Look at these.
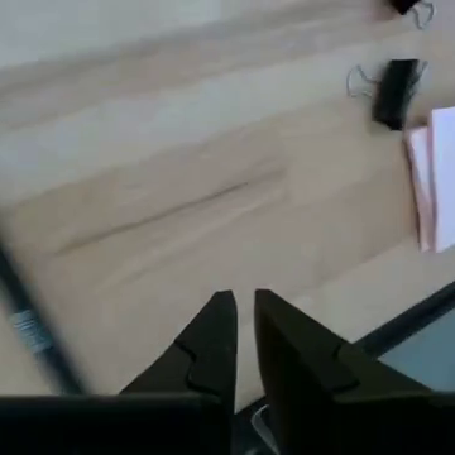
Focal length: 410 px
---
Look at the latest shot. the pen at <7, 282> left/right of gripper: Left.
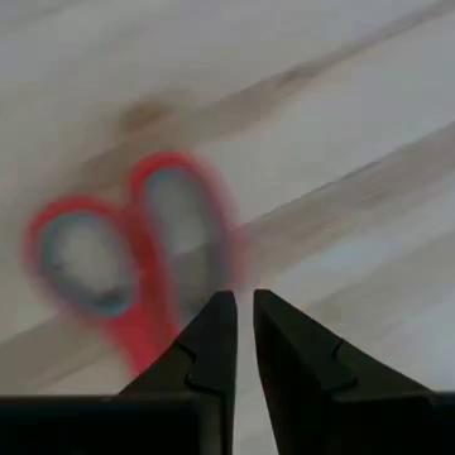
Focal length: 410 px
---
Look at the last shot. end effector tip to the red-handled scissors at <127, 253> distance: 5.8 cm.
